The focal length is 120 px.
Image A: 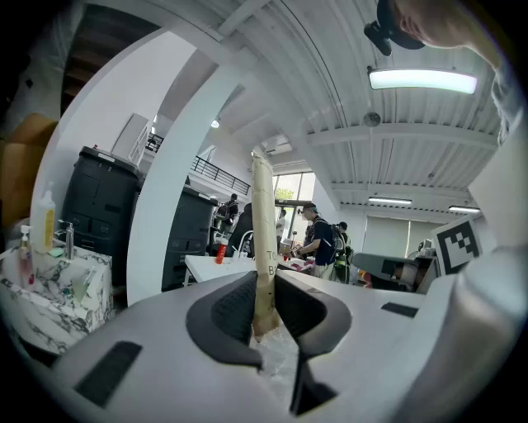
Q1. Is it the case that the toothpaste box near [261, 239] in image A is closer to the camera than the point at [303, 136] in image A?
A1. Yes.

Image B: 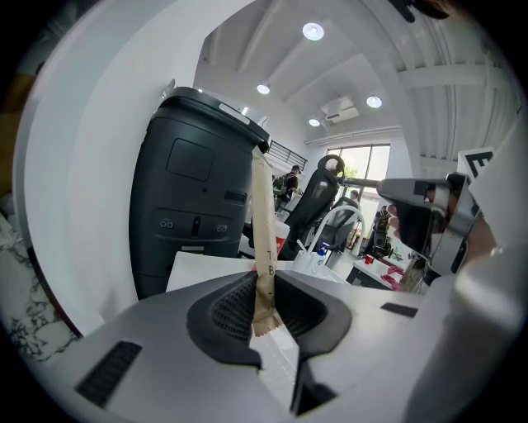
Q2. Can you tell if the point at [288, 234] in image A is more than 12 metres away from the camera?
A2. No.

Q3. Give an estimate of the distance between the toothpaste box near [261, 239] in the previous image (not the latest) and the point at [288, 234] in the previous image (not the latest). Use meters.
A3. 5.68

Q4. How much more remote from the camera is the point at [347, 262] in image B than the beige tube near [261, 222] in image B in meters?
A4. 2.57

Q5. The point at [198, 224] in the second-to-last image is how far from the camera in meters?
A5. 1.06

